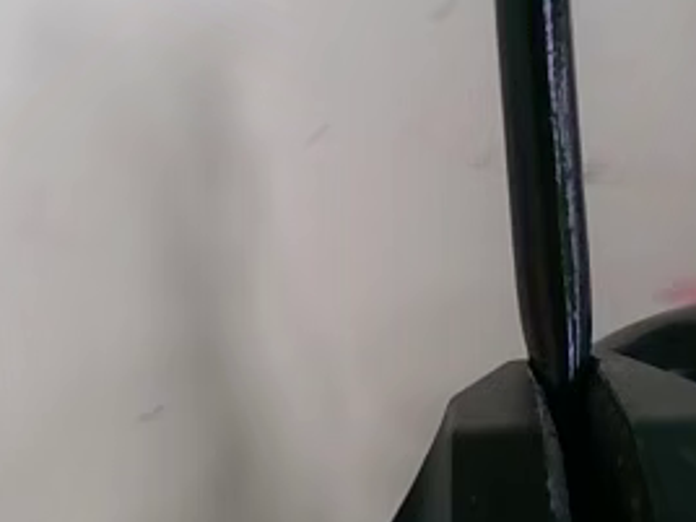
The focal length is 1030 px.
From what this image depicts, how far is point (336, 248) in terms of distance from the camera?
0.518 ft

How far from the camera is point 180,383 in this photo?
0.150m

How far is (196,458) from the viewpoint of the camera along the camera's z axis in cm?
14.4

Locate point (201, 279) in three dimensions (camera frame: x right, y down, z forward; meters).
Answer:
(-0.022, 0.003, 0.157)

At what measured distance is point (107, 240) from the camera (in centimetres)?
16.2

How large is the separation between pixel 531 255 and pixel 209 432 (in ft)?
0.233

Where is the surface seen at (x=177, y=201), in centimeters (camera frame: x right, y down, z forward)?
(-2.6, -0.9, 16.4)

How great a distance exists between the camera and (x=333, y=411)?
0.146m

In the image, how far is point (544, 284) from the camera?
8.8cm

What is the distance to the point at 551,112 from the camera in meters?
0.089

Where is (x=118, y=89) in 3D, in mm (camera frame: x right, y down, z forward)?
(-38, -28, 175)

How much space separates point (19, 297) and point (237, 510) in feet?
0.156

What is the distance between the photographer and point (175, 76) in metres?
0.175

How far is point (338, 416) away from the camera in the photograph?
0.145 meters
